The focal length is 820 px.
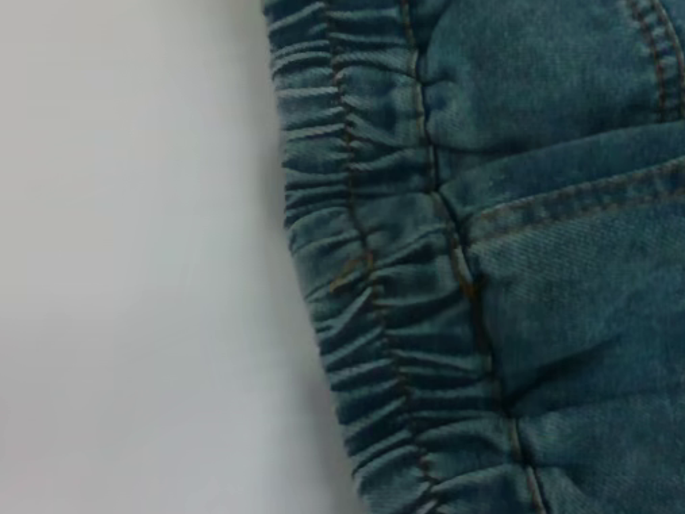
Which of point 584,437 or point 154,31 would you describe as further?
point 154,31

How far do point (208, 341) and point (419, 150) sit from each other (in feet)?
0.258

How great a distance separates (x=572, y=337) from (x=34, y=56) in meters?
0.179

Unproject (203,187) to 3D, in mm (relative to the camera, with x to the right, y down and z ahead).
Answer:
(-40, -20, 240)

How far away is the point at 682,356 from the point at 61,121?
0.609 feet

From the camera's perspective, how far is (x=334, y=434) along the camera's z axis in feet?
0.711

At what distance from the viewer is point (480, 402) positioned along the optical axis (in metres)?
0.203

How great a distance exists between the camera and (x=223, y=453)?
217 mm

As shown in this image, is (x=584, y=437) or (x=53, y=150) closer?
(x=584, y=437)

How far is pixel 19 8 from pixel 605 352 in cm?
20.2

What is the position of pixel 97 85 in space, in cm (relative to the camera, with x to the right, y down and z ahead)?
(-7.3, -5.1, 25.2)

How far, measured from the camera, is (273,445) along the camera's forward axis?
21.7 cm

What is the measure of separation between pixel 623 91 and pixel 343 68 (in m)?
0.077

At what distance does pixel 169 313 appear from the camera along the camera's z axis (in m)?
0.230

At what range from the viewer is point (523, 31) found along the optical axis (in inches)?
9.11

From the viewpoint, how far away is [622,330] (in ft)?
0.660

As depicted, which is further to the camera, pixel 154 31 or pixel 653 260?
pixel 154 31

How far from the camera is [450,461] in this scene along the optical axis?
19.8cm

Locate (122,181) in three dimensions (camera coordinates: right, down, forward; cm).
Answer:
(-6.4, -2.2, 24.3)

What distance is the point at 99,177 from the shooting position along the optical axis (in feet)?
0.798

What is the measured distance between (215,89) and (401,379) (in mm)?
106
